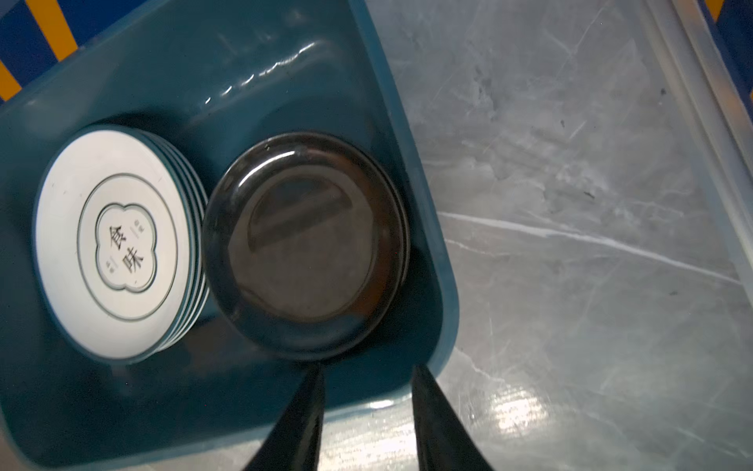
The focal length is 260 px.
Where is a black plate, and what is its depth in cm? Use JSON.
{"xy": [306, 245], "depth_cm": 20.0}
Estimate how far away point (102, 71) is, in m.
0.181
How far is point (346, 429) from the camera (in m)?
0.222
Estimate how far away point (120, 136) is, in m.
0.206
